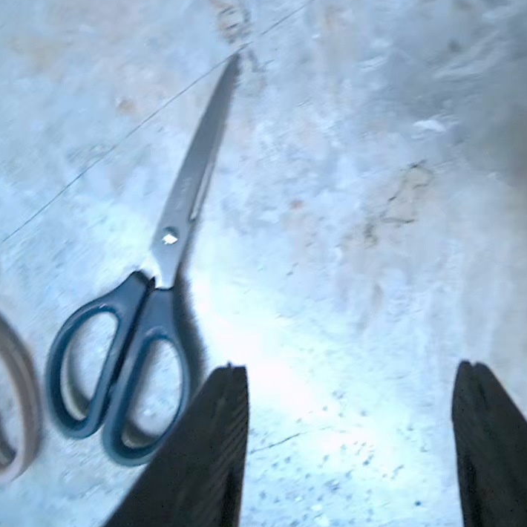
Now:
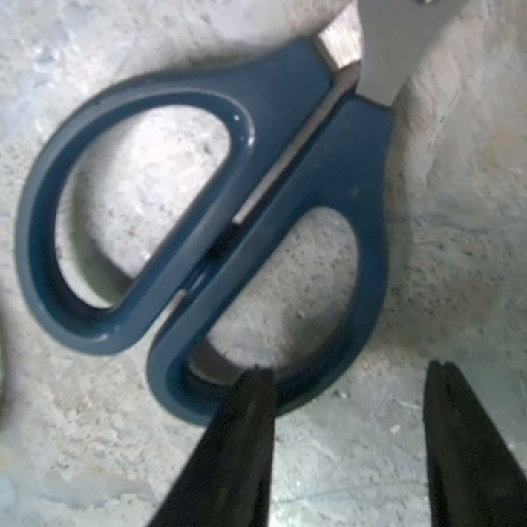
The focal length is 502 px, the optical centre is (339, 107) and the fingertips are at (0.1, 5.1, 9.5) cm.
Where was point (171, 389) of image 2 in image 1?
[114, 448]
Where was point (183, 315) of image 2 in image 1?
[110, 408]
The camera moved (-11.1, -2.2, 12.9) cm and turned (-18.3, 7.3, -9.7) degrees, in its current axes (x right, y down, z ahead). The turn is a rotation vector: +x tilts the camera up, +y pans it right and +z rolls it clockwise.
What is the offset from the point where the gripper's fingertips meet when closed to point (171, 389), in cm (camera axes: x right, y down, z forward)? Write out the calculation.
Same point in image 1: (114, 448)
Lens distortion: small, but non-square pixels can throw off triangulation
Estimated depth ≈ 9.9 cm
Right of the camera ≈ -3.3 cm
Down from the camera ≈ 5.2 cm
From the fingertips = (right, down, depth) - fingertips = (-3.3, 5.2, 9.9) - (0.1, 5.1, 9.5) = (-3.4, 0.1, 0.4) cm
Between the fingers? maybe
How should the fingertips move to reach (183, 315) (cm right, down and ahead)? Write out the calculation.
Same point in image 1: (110, 408)
Lens distortion: small, but non-square pixels can throw off triangulation
Estimated depth ≈ 9.6 cm
Right of the camera ≈ -3.0 cm
Down from the camera ≈ 3.7 cm
From the fingertips = (right, down, depth) - fingertips = (-3.0, 3.7, 9.6) - (0.1, 5.1, 9.5) = (-3.1, -1.4, 0.1) cm
Between the fingers? maybe
